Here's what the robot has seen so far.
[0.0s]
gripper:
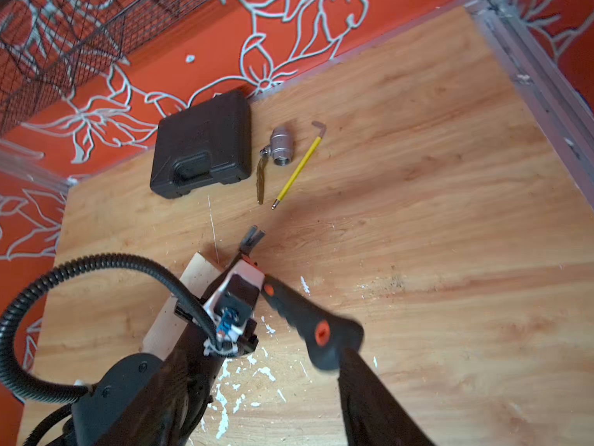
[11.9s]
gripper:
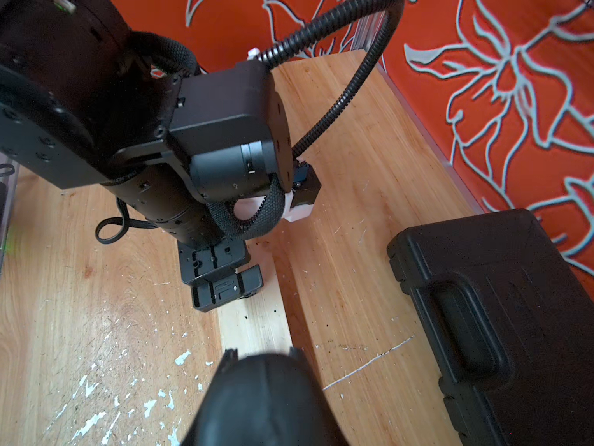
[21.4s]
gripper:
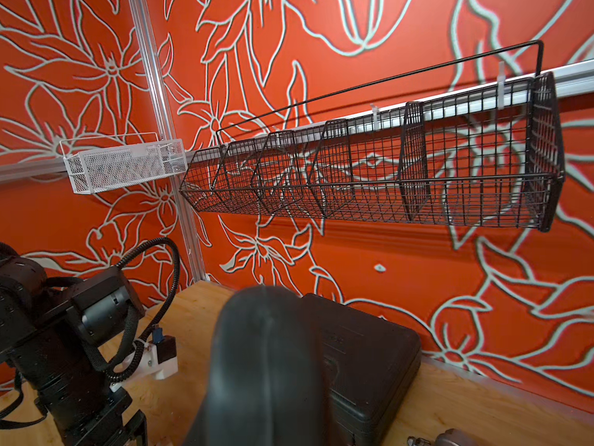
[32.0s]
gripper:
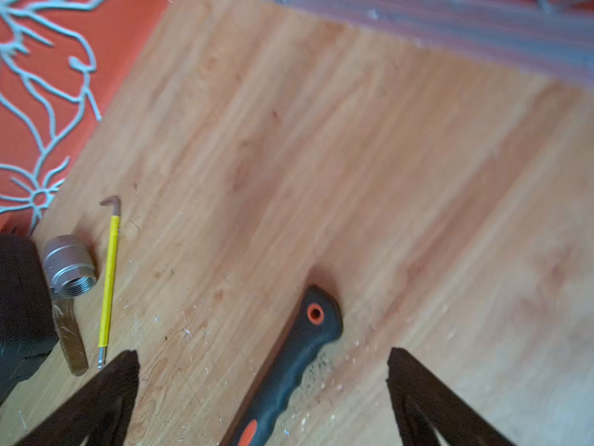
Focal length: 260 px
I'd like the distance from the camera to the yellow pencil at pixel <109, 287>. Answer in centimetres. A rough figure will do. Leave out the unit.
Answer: 28
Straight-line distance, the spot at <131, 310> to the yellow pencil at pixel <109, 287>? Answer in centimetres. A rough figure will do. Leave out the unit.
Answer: 4
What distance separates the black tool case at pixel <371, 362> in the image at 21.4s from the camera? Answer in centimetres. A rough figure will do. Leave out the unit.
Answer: 41
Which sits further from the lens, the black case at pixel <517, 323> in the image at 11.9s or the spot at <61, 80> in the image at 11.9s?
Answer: black case at pixel <517, 323> in the image at 11.9s
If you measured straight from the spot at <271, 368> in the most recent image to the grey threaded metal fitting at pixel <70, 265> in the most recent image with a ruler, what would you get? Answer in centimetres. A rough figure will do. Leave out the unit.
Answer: 26
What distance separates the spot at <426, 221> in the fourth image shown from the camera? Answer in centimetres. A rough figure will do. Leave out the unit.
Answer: 19
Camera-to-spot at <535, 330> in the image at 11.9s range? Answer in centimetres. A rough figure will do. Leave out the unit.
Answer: 33
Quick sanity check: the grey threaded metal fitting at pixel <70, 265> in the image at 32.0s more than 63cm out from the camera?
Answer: No
